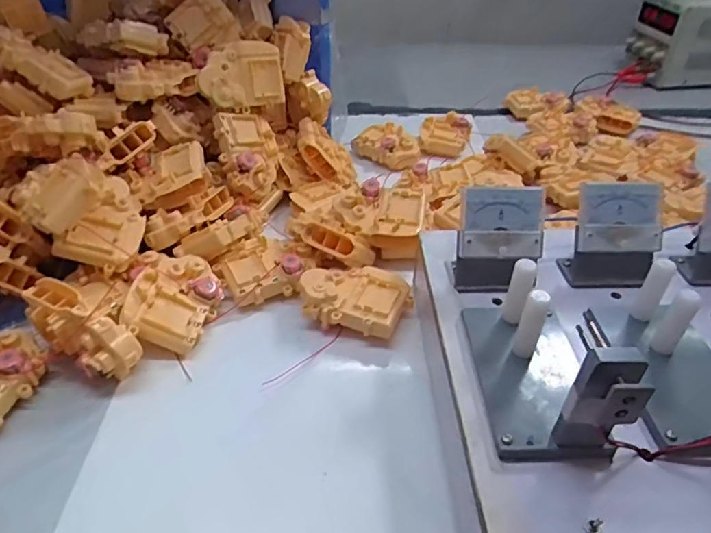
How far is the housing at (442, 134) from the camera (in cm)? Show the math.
Edges: (419, 134), (470, 134)
True span ~ 7.7 cm
Span in the image = 470 - 419 = 51 px
Focal length ~ 520 px
Distance from the camera = focal length * true span / span in the image = 520 * 7.7 / 51 = 78.5 cm
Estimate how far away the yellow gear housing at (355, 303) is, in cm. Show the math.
Edges: (299, 283), (411, 305)
True span ~ 10.6 cm
Span in the image = sqrt((411 - 299)**2 + (305 - 283)**2) = 114 px
Distance from the camera = focal length * true span / span in the image = 520 * 10.6 / 114 = 48.4 cm
